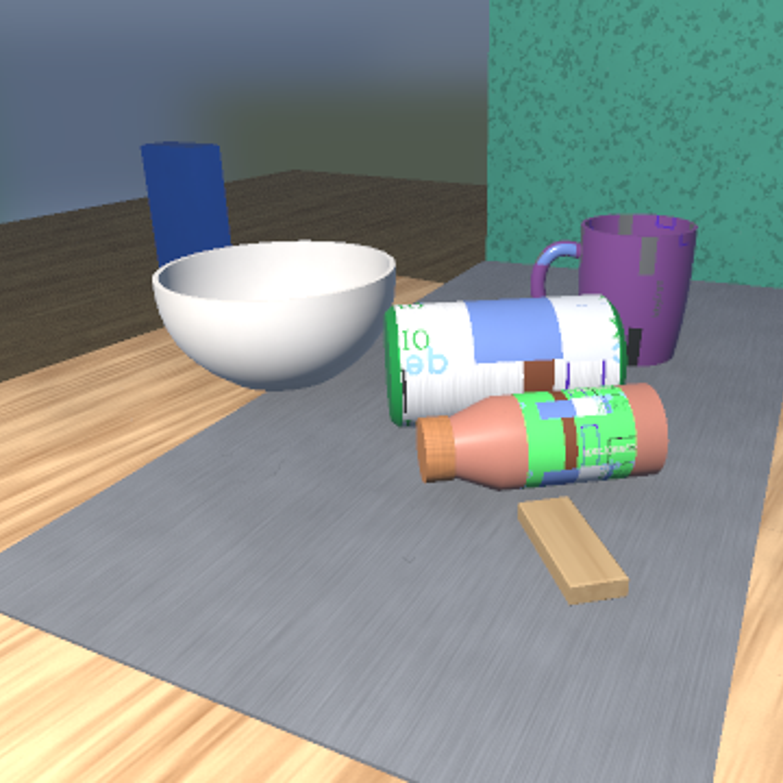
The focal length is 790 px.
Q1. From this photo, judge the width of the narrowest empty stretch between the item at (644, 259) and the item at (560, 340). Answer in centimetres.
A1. 3.9

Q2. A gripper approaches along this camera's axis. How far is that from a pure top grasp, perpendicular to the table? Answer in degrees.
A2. 67

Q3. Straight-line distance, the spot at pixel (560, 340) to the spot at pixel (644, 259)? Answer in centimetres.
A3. 11.0

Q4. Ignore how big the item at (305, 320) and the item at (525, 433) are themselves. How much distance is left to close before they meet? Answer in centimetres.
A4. 9.9

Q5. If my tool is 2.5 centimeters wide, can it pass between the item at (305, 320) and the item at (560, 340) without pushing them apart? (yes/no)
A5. no

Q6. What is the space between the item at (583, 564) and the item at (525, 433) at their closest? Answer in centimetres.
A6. 1.1

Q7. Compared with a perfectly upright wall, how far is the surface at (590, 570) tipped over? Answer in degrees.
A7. 89

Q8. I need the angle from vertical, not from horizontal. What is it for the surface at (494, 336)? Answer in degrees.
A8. 45

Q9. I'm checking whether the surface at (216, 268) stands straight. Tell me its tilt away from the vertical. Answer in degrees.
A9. 5

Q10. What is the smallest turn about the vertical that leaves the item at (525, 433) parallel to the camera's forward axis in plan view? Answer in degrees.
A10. 83

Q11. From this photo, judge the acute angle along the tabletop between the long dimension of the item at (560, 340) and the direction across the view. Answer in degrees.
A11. 4

